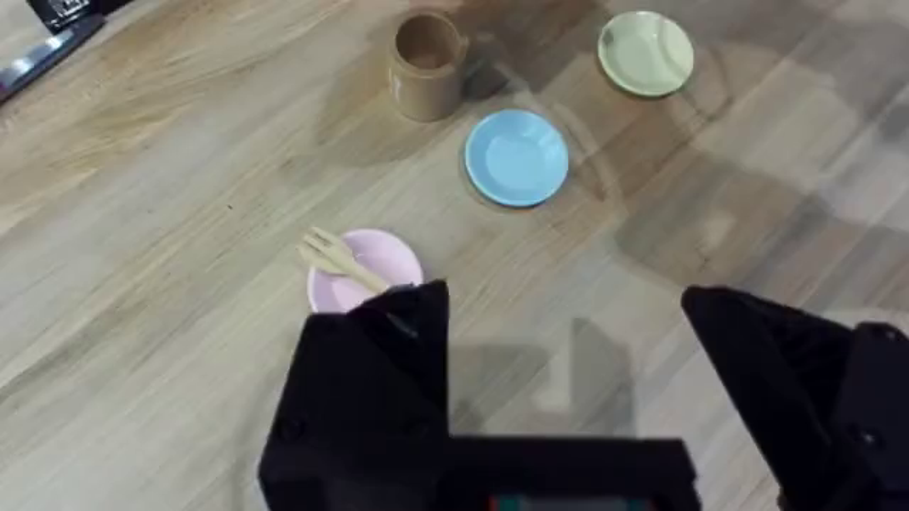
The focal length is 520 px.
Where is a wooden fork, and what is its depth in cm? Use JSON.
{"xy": [338, 256], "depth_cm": 35.4}
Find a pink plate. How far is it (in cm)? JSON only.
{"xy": [395, 259], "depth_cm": 36.7}
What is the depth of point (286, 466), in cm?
12.8
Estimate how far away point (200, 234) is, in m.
0.37
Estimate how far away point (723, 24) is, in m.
0.45
